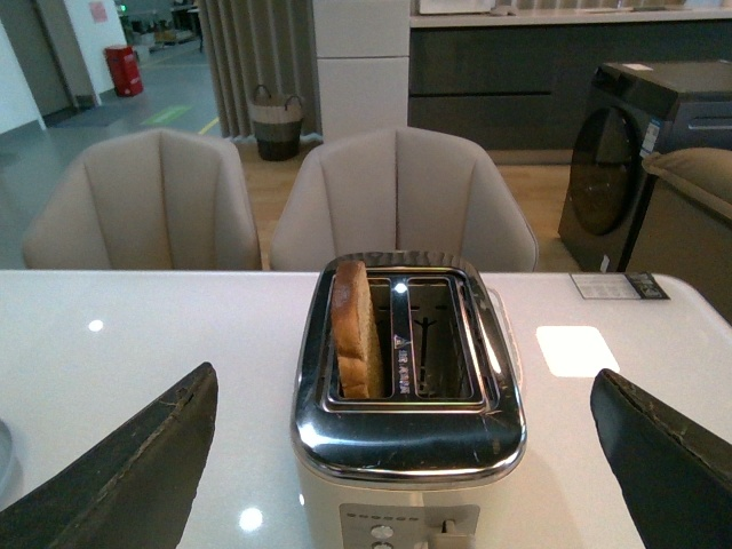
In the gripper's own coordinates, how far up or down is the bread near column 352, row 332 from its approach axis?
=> In the gripper's own frame, the vertical correction needed to align with the bread near column 352, row 332 is 4 in down.
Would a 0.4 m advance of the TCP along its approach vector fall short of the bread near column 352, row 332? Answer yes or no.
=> No
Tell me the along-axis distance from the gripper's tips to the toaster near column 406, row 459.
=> 4 in more.
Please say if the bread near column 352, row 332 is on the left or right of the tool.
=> Should be left.
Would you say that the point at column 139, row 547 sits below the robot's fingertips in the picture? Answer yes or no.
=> Yes.
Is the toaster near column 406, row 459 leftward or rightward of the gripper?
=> Right, I think.
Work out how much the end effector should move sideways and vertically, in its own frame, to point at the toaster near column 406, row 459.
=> The gripper should go 1 in to the right and 6 in down.
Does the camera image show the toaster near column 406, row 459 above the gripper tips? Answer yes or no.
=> No.
